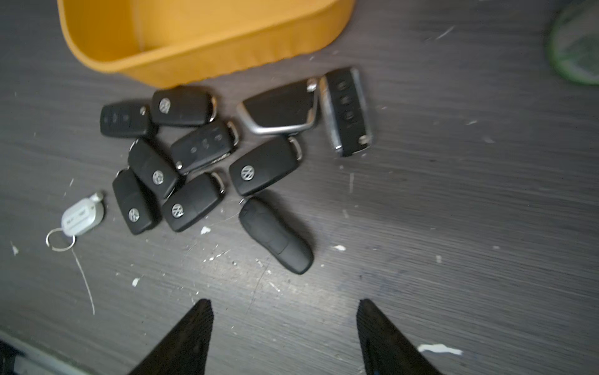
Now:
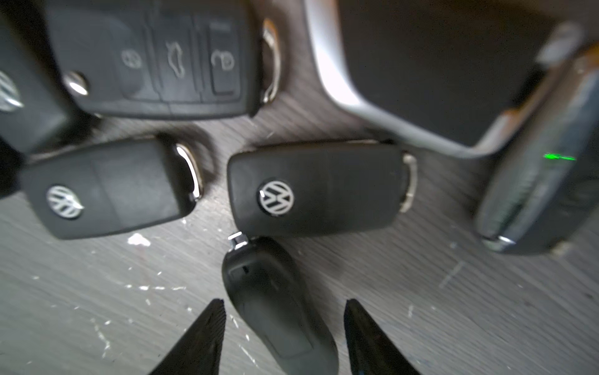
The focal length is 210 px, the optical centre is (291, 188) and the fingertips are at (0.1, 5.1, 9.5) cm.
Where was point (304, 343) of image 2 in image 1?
[284, 240]
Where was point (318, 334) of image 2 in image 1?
[289, 232]
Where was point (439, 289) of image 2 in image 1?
[351, 193]
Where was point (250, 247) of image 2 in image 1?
[246, 201]
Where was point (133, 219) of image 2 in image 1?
[201, 208]
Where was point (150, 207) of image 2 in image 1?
[206, 201]
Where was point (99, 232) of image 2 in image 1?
[189, 220]
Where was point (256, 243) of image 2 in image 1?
[248, 199]
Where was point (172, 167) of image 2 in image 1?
[211, 181]
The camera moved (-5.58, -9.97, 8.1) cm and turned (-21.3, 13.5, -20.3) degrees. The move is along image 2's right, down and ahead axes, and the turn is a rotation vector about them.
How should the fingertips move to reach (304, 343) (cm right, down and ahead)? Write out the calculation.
Match in image 1: (284, 240)
Lens distortion: small
Without the rotation = (284, 240) rotated by (21.3, -13.5, 20.3) degrees = (230, 148)
Disparity in y = 148 − 343 = -195 px
Pixels from centre = 148 − 188 = -40 px
Depth = (focal length × move down − pixels from centre × move ahead) ÷ disparity = (210 × (-9.97) − (-40) × 8.1) ÷ (-195) = (-2093.7 − (-324)) ÷ (-195) = -1769.7 ÷ (-195) = 9.1 cm
Right of the camera ≈ 0.6 cm
Down from the camera ≈ 6.3 cm
Offset = (right, down, depth) − fingertips = (0.6, 6.3, 9.1) − (0.1, 5.1, 9.5) = (0.5, 1.2, -0.4) cm
Is that point where the fingertips would close? yes
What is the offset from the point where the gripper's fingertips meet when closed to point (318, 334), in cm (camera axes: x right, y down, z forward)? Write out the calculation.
Match in image 1: (289, 232)
Lens distortion: small
Without the rotation = (289, 232) rotated by (21.3, -13.5, 20.3) degrees = (237, 142)
Disparity in y = 142 − 334 = -192 px
Pixels from centre = 142 − 188 = -46 px
Depth = (focal length × move down − pixels from centre × move ahead) ÷ disparity = (210 × (-9.97) − (-46) × 8.1) ÷ (-192) = (-2093.7 − (-372.6)) ÷ (-192) = -1721.1 ÷ (-192) = 9.0 cm
Right of the camera ≈ 1.2 cm
Down from the camera ≈ 5.8 cm
Offset = (right, down, depth) − fingertips = (1.2, 5.8, 9.0) − (0.1, 5.1, 9.5) = (1.1, 0.7, -0.5) cm
Is that point where the fingertips would close? yes
